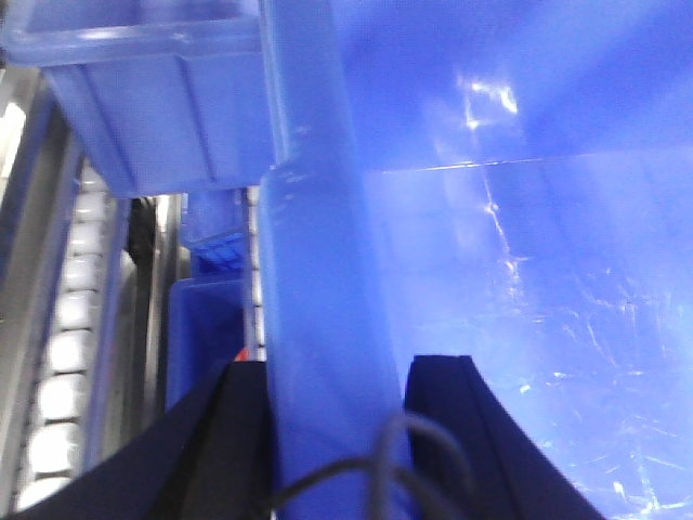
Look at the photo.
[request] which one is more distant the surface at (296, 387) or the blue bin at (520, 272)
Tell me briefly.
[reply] The blue bin at (520, 272) lies farther out.
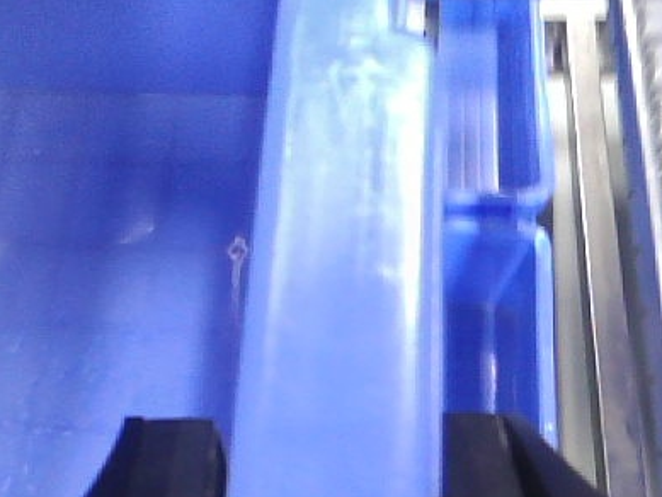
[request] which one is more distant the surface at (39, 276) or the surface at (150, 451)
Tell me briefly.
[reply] The surface at (39, 276) lies farther out.
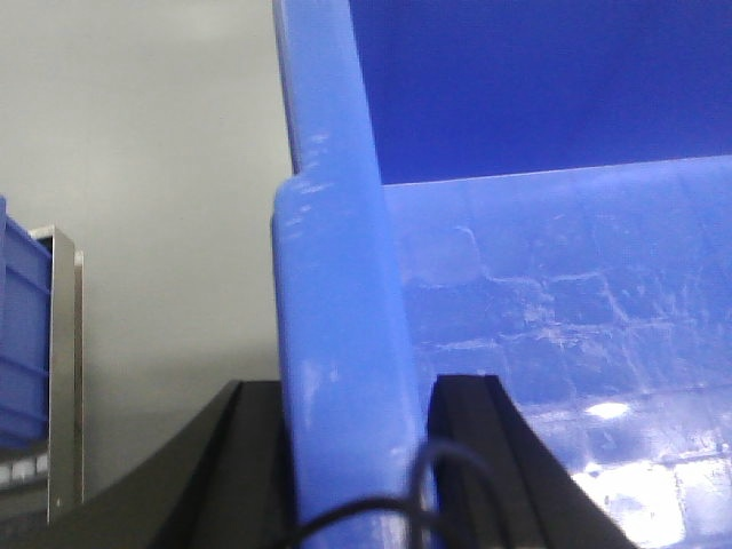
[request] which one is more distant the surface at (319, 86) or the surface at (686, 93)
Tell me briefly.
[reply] The surface at (686, 93) lies farther out.
